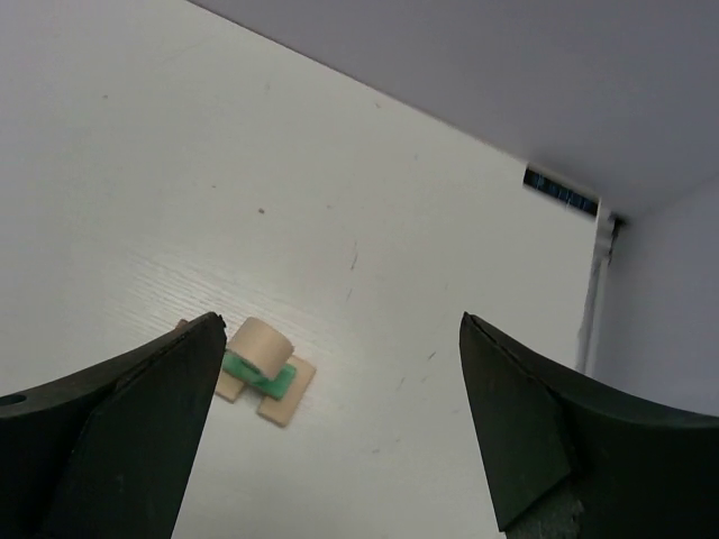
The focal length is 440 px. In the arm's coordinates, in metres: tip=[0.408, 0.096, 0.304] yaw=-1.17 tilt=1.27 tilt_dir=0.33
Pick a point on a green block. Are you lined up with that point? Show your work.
Green block: at (273, 390)
Going straight down, the gripper lands at: (283, 402)
Error right in the image: about -0.010 m
Error up in the image: about 0.010 m
Image right, in the arm's axes = (cos(yaw), sin(yaw)) = (cos(-1.17), sin(-1.17)) = (0.390, -0.921)
Image up, in the arm's axes = (-sin(yaw), cos(yaw)) = (0.921, 0.390)
Move = error right * image right + error up * image up = -0.010 * (0.390, -0.921) + 0.010 * (0.921, 0.390) = (0.005, 0.013) m
Goal = tip + move = (0.408, 0.096) + (0.005, 0.013) = (0.413, 0.109) m
Distance to move = sqrt(0.005^2 + 0.013^2) = 0.014 m
Lined up (within 0.02 m)? 0.014 < 0.02, so yes
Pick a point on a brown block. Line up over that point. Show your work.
Brown block: at (278, 412)
Going straight down, the gripper lands at: (283, 402)
Error right in the image: about -0.004 m
Error up in the image: about -0.009 m
Image right, in the arm's axes = (cos(yaw), sin(yaw)) = (cos(-1.17), sin(-1.17)) = (0.390, -0.921)
Image up, in the arm's axes = (-sin(yaw), cos(yaw)) = (0.921, 0.390)
Move = error right * image right + error up * image up = -0.004 * (0.390, -0.921) + (-0.009) * (0.921, 0.390) = (-0.010, 0.000) m
Goal = tip + move = (0.408, 0.096) + (-0.010, 0.000) = (0.398, 0.096) m
Distance to move = sqrt((-0.010)^2 + 0.000^2) = 0.010 m
Lined up already (within 0.02 m)? 0.010 < 0.02, so yes
